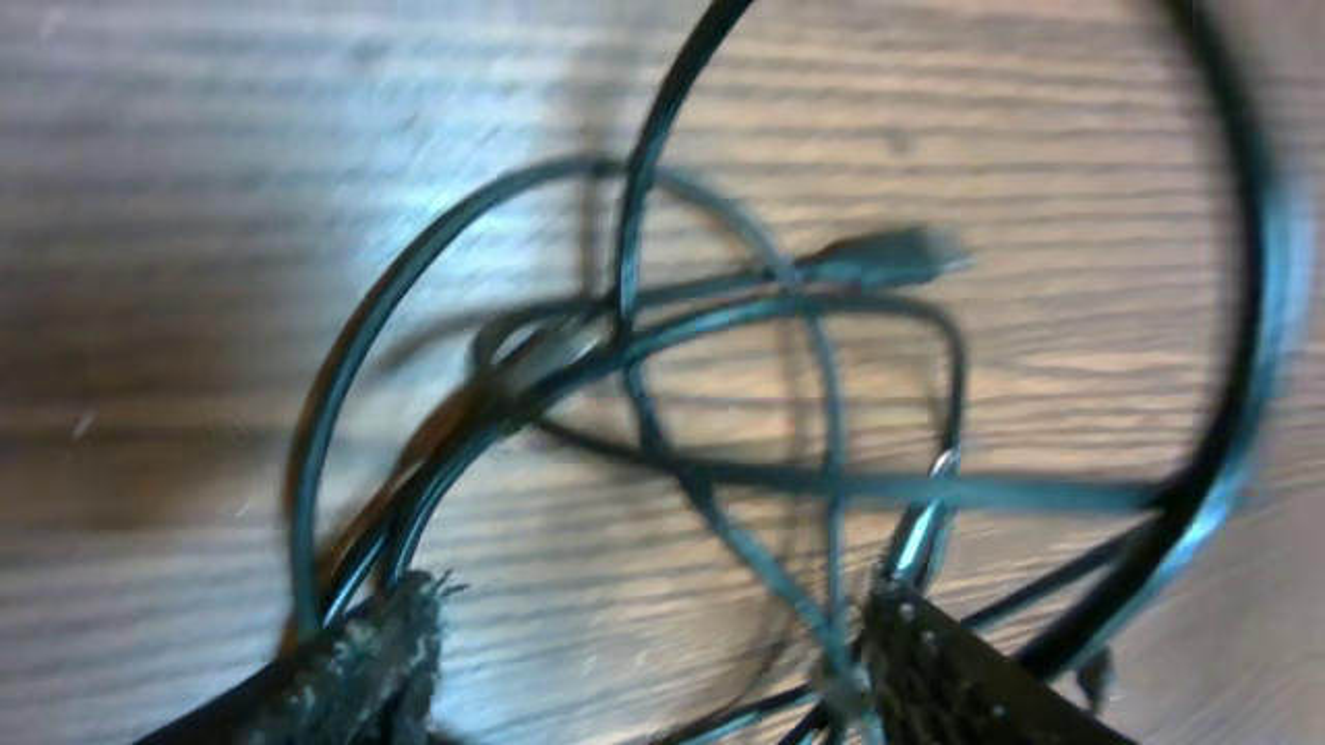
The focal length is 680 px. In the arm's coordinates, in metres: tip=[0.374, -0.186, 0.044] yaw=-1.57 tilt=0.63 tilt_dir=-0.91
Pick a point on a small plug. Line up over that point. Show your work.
Small plug: pixel (903, 257)
Where the gripper would land: (535, 515)
Gap right in the picture ≈ 0.104 m
Gap up in the picture ≈ 0.059 m
Picture right, in the arm's axes = (cos(yaw), sin(yaw)) = (cos(-1.57), sin(-1.57)) = (0.001, -1.000)
Picture up, in the arm's axes = (-sin(yaw), cos(yaw)) = (1.000, 0.001)
Move = gap right × picture right + gap up × picture up = 0.104 × (0.001, -1.000) + 0.059 × (1.000, 0.001) = (0.059, -0.104) m
Target = tip + move = (0.374, -0.186) + (0.059, -0.104) = (0.433, -0.290) m
Length of the move = √(0.059² + (-0.104)²) = 0.120 m
Lined up before moving (within 0.02 m)? 0.120 ≥ 0.02, so no
